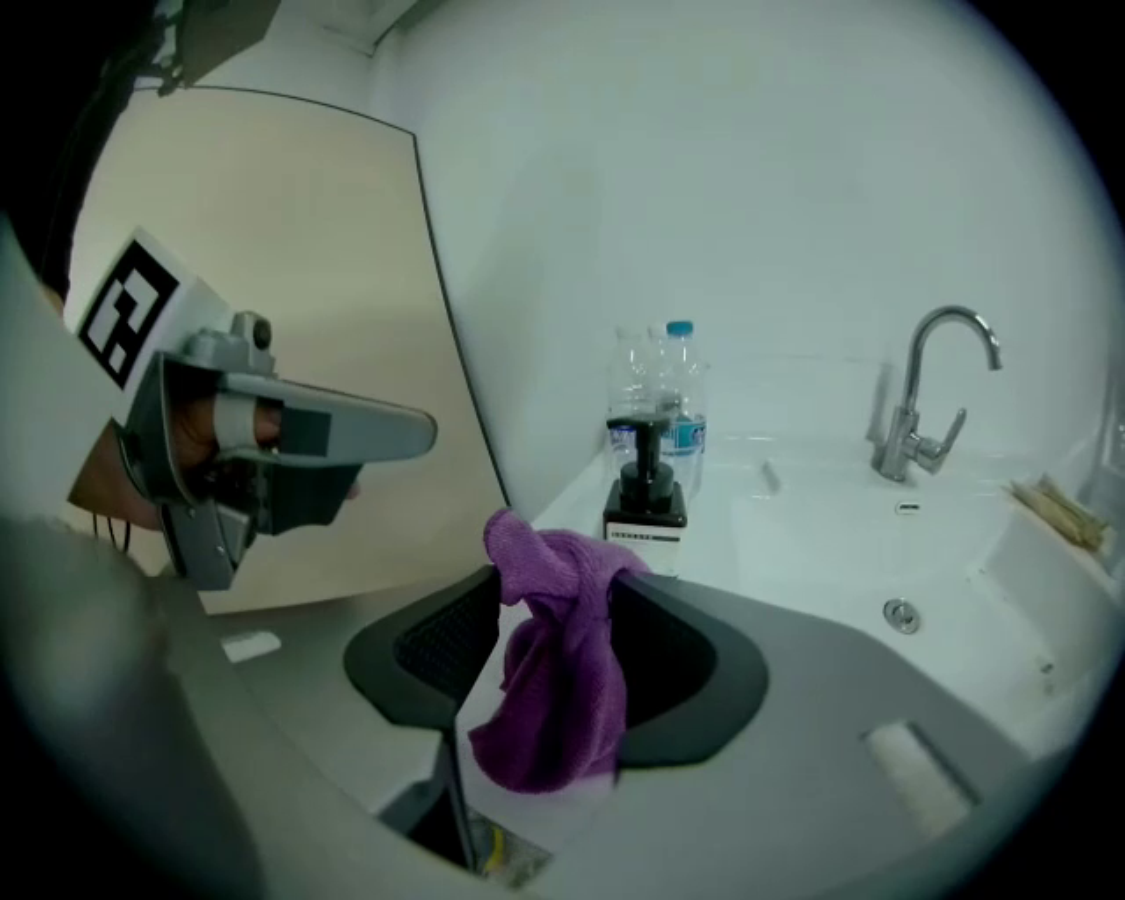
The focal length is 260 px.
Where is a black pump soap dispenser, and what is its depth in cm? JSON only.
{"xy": [645, 510], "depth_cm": 20.2}
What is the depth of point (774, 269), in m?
0.30
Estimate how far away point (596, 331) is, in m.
0.47
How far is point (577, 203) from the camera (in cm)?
39.7
